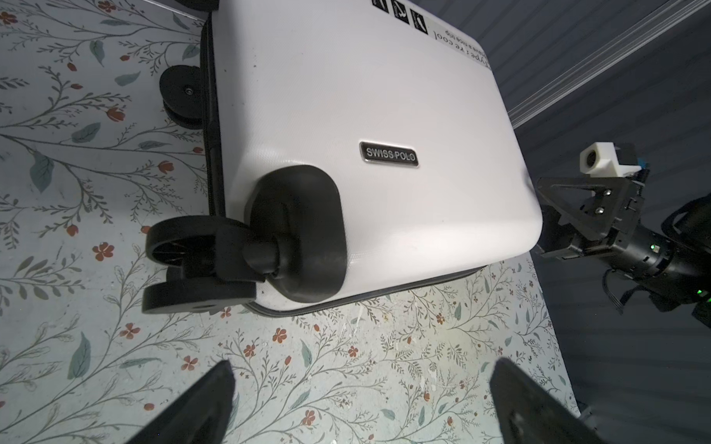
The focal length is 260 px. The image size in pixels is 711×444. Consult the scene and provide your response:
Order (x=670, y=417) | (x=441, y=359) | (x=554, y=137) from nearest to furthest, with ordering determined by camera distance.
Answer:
(x=441, y=359) < (x=670, y=417) < (x=554, y=137)

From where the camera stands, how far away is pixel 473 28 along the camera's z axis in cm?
51.4

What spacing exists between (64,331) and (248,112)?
0.860 feet

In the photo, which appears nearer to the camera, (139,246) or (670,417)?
(139,246)

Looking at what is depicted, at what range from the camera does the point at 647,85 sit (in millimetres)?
544

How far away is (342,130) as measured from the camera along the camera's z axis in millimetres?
186

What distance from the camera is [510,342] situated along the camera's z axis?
52.8cm

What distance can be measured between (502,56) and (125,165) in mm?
716

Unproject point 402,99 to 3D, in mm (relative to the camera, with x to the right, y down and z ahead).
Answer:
(42, -101, 232)

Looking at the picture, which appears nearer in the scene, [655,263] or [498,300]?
[655,263]

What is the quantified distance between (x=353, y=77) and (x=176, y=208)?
248 mm

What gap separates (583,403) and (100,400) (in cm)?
90.2

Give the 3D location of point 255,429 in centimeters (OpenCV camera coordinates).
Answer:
(-10.8, 21.1, 28.4)

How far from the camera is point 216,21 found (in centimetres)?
20.4

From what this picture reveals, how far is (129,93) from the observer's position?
32.4 centimetres

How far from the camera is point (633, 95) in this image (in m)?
0.562

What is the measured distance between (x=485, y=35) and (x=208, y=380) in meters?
0.680

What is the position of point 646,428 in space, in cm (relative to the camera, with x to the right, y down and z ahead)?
(60.8, 40.3, 52.2)

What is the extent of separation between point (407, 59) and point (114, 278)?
1.165ft

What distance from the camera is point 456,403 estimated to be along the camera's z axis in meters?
0.421

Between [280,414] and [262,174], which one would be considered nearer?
[262,174]

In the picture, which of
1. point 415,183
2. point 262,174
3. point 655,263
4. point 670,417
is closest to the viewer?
point 262,174

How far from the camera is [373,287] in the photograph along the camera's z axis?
0.603 ft
